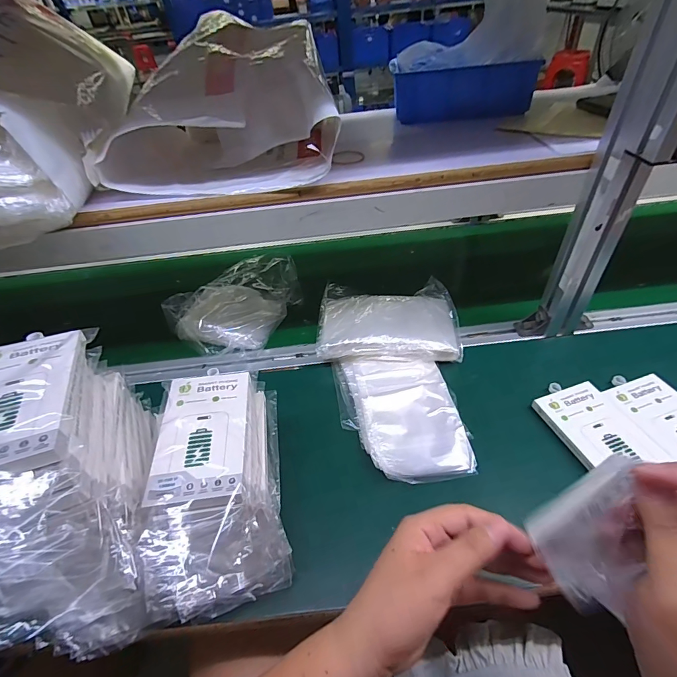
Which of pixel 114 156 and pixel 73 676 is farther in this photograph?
pixel 73 676

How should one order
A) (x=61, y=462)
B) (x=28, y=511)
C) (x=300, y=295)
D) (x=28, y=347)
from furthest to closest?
(x=300, y=295) > (x=28, y=347) > (x=61, y=462) > (x=28, y=511)

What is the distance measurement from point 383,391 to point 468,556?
0.844 feet

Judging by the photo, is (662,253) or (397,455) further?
(662,253)

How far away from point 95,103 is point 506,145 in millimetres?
510

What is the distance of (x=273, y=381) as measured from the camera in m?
0.525

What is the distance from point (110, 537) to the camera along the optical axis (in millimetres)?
253

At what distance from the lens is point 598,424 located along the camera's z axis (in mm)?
421

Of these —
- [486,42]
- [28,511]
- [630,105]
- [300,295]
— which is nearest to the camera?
[28,511]

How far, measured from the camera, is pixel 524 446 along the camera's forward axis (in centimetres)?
44.3

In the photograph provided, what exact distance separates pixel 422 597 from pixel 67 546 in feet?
0.724

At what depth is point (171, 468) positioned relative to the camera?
314 mm

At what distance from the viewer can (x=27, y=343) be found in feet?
1.075

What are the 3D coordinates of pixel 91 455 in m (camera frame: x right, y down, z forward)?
(-0.182, 0.086, 0.281)

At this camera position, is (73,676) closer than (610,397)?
No

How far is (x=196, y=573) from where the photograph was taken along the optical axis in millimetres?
288

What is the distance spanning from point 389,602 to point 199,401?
0.239 meters

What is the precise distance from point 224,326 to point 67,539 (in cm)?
36.7

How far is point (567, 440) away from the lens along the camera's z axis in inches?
16.35

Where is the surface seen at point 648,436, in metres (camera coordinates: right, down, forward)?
(0.331, 0.105, 0.407)

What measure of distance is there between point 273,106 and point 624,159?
0.361 m

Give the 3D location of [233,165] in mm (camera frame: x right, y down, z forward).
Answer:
(-128, -210, 473)

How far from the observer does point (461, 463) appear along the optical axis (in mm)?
411
